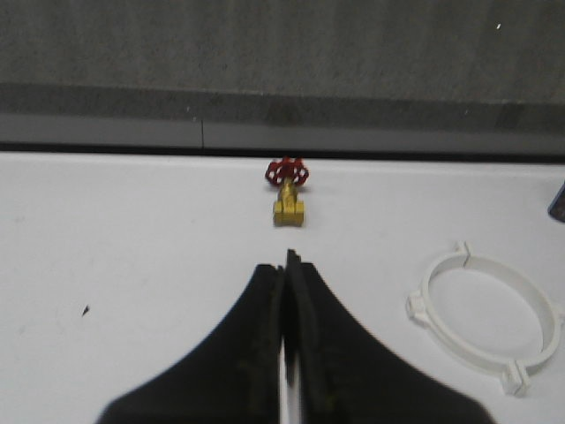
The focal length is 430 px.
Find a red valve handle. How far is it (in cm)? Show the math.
Pixel: (285, 168)
Edges: (266, 171), (307, 170)
Size in the image = √((307 − 266)² + (171 − 170)²) = 41 px
Actual size ≈ 5.0 cm
Distance from the camera = focal length × actual size ÷ size in the image = 430 × 5.0 ÷ 41 = 52.4 cm
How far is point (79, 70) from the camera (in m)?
0.518
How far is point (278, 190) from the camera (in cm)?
53.2
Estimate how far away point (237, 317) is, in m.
0.089
